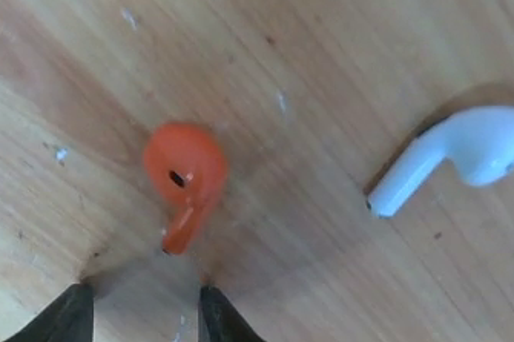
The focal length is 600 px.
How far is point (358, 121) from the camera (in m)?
0.116
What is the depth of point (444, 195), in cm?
12.7
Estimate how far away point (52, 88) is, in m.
0.115
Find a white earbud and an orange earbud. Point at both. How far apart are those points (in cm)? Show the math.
White earbud: pixel (487, 140), depth ≈ 10.9 cm
Orange earbud: pixel (186, 166), depth ≈ 11.8 cm
Difference in the image plane ≈ 5.5 cm
Depth difference = 11.8 − 10.9 = 0.9 cm
Straight-line distance = √(difference in the image plane² + depth difference²) = √(5.5² + 0.9²) = 5.6 cm
